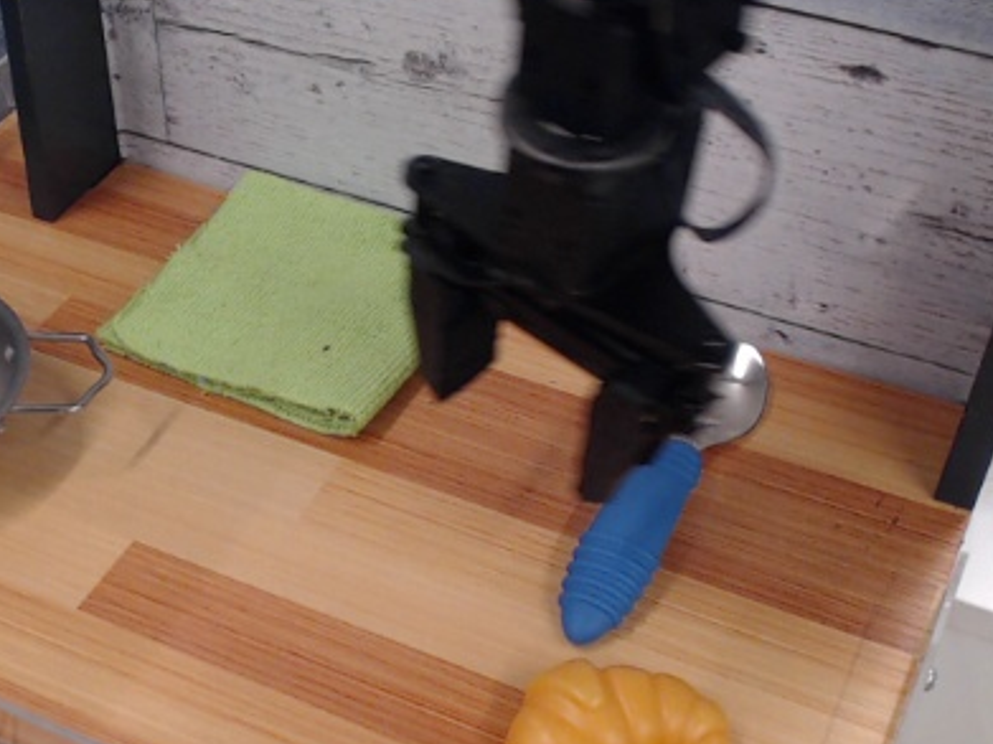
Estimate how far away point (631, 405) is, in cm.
38.8
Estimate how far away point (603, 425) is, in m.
0.400
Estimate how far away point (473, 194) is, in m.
0.411
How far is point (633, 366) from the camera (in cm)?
39.0
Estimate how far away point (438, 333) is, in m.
0.431
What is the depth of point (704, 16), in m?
0.337
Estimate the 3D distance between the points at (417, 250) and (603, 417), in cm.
6.9
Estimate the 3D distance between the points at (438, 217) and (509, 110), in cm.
6.4
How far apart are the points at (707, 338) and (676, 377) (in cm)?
1.8
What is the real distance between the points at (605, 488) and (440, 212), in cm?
8.8
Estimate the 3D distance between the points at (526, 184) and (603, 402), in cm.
6.0
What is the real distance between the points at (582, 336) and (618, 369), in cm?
1.4
